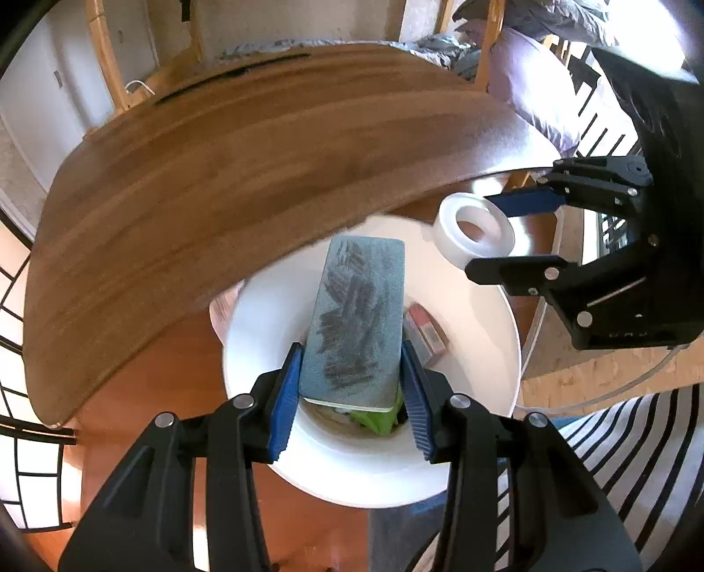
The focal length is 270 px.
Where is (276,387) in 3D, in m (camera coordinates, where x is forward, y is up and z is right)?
(0.084, -0.034, -0.025)

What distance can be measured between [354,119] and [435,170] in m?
0.09

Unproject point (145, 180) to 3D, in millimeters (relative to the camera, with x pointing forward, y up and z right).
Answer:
(166, 91, -174)

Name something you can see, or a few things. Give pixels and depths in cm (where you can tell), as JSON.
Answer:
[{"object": "brown wooden table", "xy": [220, 153], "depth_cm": 18.1}, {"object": "open white trash bin", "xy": [475, 308]}]

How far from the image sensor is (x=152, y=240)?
0.466 ft

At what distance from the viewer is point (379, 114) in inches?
8.86

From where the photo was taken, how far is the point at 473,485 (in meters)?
0.04

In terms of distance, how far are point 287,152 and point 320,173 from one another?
1.48 inches

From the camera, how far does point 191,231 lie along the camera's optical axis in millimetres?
147

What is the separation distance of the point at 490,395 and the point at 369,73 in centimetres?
40.8

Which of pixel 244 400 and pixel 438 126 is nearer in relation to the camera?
pixel 244 400

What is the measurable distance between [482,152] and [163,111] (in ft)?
1.22

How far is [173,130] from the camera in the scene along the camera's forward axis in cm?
20.0

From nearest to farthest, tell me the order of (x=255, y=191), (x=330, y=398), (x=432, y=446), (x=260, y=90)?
1. (x=432, y=446)
2. (x=330, y=398)
3. (x=255, y=191)
4. (x=260, y=90)

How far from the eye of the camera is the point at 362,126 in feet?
0.69

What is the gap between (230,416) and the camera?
0.07 meters

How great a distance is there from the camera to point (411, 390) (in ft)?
0.30

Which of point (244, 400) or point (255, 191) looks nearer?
point (244, 400)
